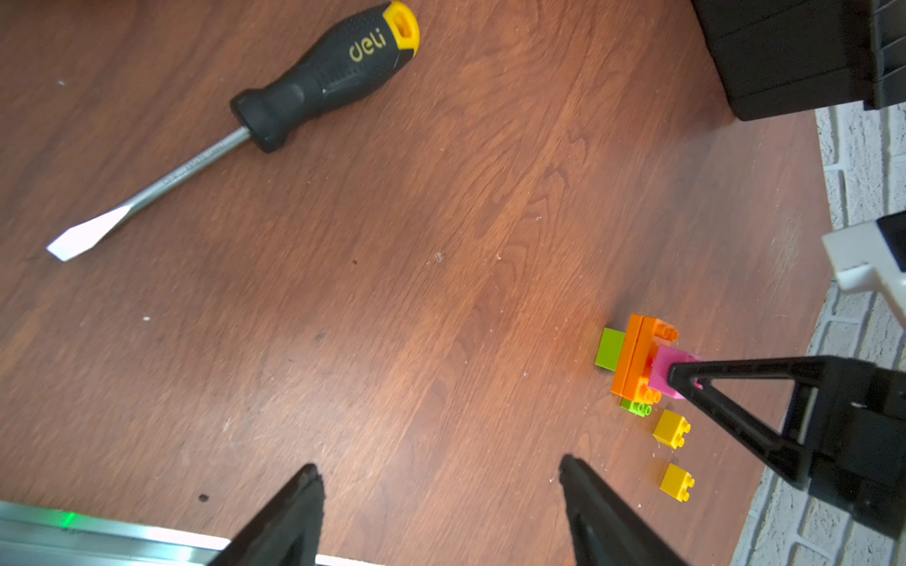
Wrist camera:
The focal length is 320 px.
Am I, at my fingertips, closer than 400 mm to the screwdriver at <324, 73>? yes
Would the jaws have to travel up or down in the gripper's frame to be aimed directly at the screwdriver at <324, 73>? up
